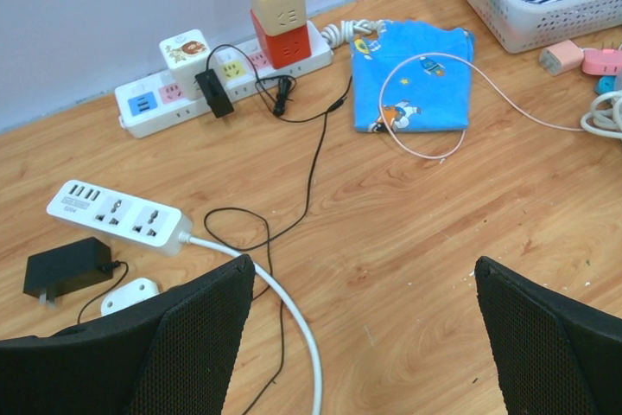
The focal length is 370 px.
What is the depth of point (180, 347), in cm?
9.1
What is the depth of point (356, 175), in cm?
47.7
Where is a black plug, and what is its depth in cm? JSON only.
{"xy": [215, 94], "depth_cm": 45.5}
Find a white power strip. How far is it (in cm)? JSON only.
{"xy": [129, 218], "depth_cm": 41.9}
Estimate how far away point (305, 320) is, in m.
0.386
